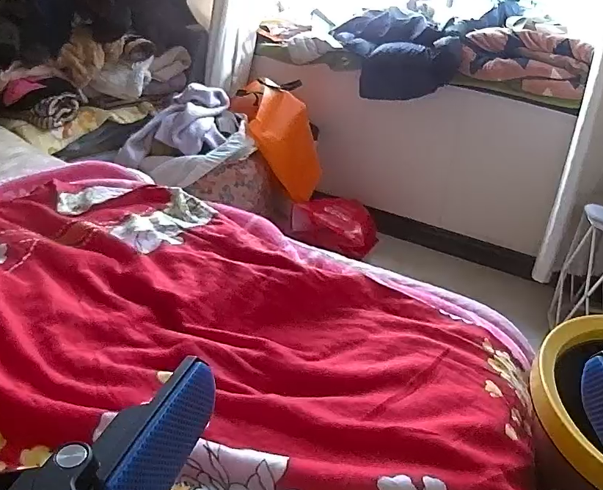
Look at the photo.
The estimated depth of the point at x=231, y=282 from the camera is 44 centimetres.
The range from the camera to the red quilt seen at x=173, y=309 is 41 centimetres.
A string stretched from the red quilt seen at x=173, y=309 to the point at x=117, y=186 would measure 38 centimetres.
